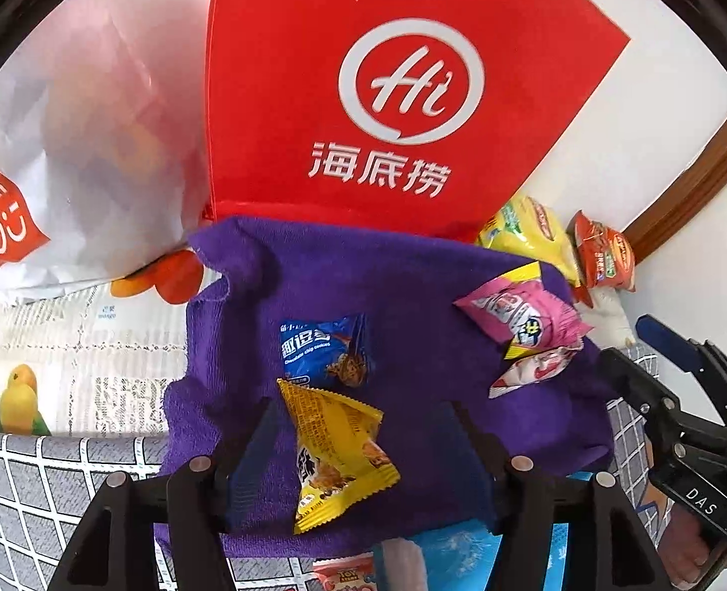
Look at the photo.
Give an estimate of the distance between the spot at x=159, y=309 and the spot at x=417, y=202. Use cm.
20.6 centimeters
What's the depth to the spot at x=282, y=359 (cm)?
19.1 centimeters
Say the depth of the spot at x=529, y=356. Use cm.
20.4 centimeters
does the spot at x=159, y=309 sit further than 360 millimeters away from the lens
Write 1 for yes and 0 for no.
0
